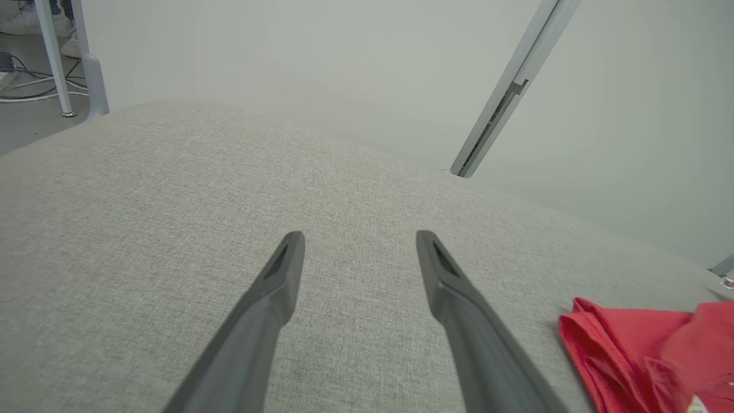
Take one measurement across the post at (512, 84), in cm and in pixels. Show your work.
Real span ≈ 6.8 cm
Edges: (501, 77), (525, 92)
Apparent span = √((525 - 501)² + (92 - 77)²) = 28 px
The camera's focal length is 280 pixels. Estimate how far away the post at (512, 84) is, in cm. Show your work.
Distance from the camera = focal length × real span / apparent span = 280 × 6.8 / 28 = 68.0 cm
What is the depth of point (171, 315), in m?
0.145
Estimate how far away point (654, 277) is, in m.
0.351
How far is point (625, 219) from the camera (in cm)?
83.2
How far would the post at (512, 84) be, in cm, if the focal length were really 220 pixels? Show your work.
Distance from the camera = focal length × real span / apparent span = 220 × 6.8 / 28 = 53.4 cm
